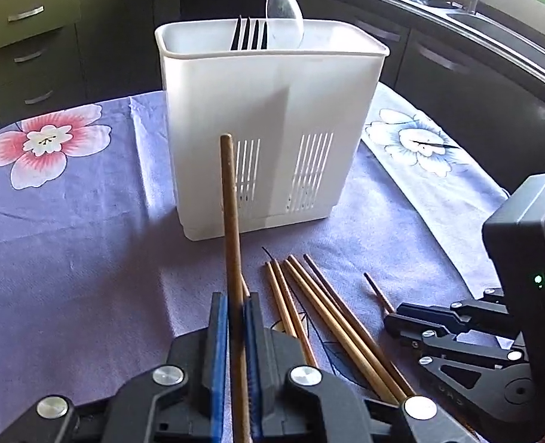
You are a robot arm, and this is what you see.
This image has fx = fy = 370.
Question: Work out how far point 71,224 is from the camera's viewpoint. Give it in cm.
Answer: approximately 28.5 cm

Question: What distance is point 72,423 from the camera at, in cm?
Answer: approximately 5.9 cm

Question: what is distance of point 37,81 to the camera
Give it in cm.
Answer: approximately 132.1 cm

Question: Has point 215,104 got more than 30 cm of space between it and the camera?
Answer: no

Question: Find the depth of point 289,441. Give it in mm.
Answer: approximately 68 mm

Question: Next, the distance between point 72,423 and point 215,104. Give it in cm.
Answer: approximately 18.0 cm

